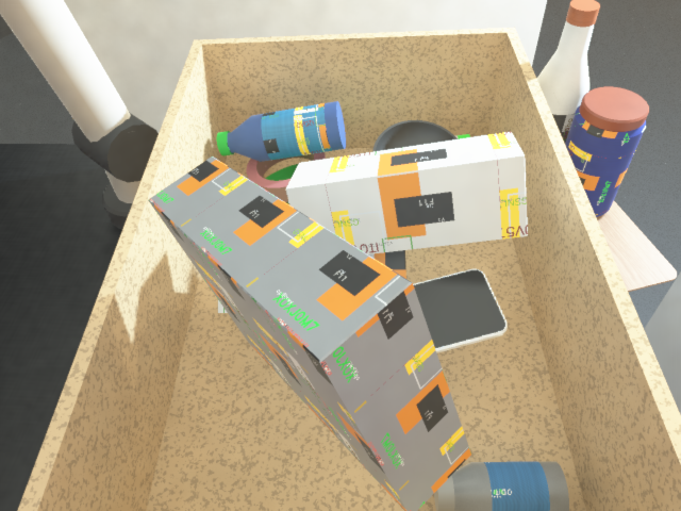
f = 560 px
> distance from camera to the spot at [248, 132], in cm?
67.9 cm.
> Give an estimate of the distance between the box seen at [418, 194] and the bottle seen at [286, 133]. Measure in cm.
25.3 cm.
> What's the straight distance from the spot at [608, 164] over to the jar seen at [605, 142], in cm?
3.1 cm.
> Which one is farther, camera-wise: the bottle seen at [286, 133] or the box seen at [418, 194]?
The bottle.
